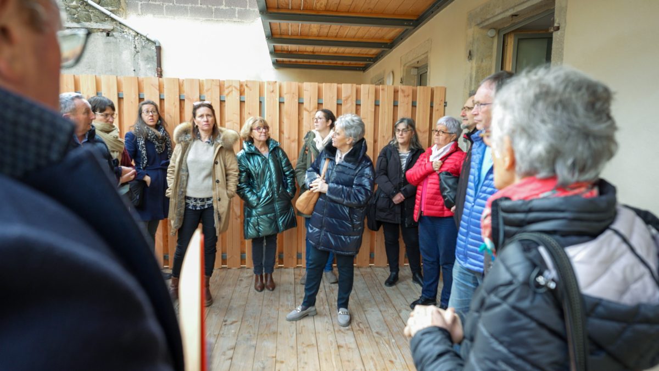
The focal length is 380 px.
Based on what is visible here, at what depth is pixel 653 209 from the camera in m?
2.30

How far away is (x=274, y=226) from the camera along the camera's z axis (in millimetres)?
3998

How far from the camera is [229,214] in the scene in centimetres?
389

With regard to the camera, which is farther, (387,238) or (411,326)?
(387,238)

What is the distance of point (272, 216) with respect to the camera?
3.98 m

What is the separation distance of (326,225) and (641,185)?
7.20 ft

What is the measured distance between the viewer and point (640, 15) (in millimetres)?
2355

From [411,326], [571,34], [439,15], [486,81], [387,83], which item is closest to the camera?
[411,326]

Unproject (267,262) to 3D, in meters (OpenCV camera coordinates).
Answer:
(-0.68, 0.84, 4.12)

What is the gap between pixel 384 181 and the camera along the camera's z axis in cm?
408

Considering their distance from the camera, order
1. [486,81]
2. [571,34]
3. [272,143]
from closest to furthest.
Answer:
[486,81] → [571,34] → [272,143]

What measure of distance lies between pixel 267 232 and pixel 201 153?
1036 millimetres

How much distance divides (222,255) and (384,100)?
2.74m

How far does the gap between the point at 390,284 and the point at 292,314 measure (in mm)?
1348

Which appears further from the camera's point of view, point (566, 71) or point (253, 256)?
point (253, 256)

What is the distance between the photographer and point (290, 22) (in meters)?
5.75

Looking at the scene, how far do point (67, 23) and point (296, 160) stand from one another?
7042 mm

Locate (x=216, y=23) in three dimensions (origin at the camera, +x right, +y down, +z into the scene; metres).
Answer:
(-2.74, -3.94, 9.26)

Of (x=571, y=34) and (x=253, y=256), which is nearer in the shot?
(x=571, y=34)

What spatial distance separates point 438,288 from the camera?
169 inches

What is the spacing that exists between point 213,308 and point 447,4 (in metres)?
4.64

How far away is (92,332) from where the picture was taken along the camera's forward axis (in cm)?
38

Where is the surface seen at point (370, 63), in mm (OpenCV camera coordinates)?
(1016, -3029, 9461)
